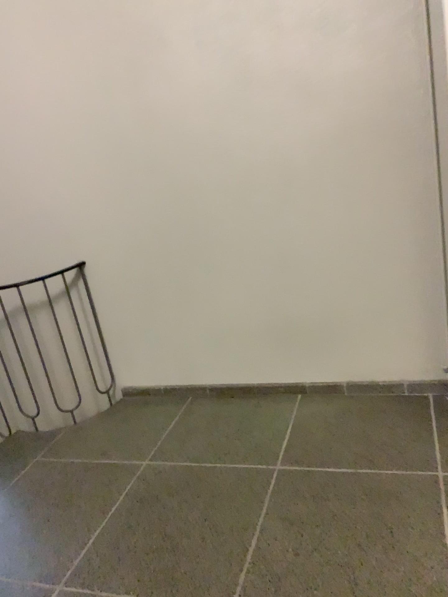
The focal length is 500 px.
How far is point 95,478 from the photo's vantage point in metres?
2.43

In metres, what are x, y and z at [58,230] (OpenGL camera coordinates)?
(-0.98, 0.37, -2.99)

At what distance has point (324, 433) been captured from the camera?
2.40 meters

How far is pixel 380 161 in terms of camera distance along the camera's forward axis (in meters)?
2.29

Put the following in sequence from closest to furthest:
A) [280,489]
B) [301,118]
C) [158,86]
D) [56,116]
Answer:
[280,489]
[301,118]
[158,86]
[56,116]

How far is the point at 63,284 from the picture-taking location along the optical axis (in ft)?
10.0

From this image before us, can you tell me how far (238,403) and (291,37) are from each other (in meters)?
1.89

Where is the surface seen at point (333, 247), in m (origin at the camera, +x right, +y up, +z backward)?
(0.55, 0.22, -2.50)

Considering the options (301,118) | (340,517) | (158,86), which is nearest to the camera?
(340,517)

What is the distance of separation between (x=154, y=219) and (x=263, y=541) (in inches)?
66.8

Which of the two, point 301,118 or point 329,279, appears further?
point 329,279

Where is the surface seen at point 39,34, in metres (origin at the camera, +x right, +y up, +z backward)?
(-0.96, 1.35, -2.63)

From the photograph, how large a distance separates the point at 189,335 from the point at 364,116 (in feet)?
4.96

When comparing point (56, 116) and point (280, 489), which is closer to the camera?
point (280, 489)

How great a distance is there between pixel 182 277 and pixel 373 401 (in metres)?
1.22

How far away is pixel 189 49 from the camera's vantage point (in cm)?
240

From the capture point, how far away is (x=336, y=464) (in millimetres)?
2189

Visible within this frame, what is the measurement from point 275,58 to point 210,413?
1846mm

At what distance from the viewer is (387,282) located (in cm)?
247

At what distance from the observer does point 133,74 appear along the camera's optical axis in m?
2.52

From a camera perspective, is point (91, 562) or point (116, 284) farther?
point (116, 284)

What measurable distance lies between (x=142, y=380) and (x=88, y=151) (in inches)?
55.6

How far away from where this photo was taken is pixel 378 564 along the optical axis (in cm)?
167
